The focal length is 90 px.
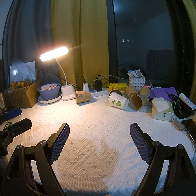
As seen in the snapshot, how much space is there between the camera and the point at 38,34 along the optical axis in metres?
0.458

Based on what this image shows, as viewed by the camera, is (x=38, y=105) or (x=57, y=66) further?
(x=57, y=66)

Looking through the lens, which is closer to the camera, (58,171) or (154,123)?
(58,171)

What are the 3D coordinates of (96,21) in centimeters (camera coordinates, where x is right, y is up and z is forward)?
(-1.5, 46.5, 42.4)

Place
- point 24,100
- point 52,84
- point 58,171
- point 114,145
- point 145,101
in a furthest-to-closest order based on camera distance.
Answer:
point 52,84 > point 24,100 > point 145,101 > point 114,145 > point 58,171

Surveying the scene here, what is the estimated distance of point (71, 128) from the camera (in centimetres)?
32.5

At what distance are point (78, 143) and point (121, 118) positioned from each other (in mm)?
197

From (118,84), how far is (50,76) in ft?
1.591

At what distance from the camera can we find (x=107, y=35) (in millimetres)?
479

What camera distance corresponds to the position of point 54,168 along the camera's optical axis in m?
0.167

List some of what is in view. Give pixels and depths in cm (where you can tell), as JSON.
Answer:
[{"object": "tissue box", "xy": [162, 113], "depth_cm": 29.3}, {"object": "white plate", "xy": [49, 101], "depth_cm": 51.0}, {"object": "cardboard box", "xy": [22, 95], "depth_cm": 42.2}, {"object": "dark phone", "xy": [195, 134]}, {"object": "white textured tablecloth", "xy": [101, 135], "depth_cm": 28.6}, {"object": "white plastic basket", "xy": [136, 82], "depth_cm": 53.6}]

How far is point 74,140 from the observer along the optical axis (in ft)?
0.882

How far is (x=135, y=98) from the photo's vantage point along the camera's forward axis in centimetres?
41.7

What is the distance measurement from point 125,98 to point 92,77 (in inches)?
11.56

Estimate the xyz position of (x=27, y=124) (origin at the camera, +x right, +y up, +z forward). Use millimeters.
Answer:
(-111, -41, 111)

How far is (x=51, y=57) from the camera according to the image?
0.409 meters

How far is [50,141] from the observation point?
76 millimetres

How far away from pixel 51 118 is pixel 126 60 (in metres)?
0.637
